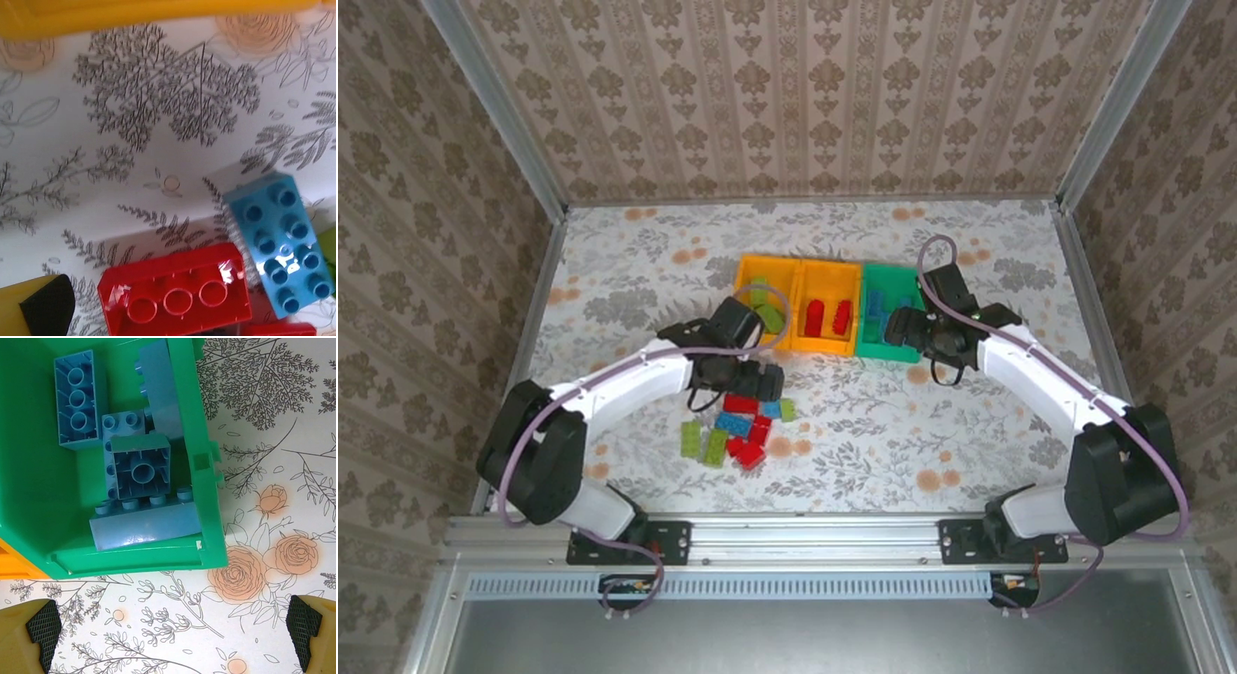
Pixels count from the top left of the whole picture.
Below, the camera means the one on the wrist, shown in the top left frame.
the blue brick @ (283,243) lateral side vs the fingertips ... right
the blue brick @ (283,243) forward separation from fingertips along the tool axis (centimeters) ... 4
fingertip distance (the red brick @ (178,295)) (centimeters) ... 4
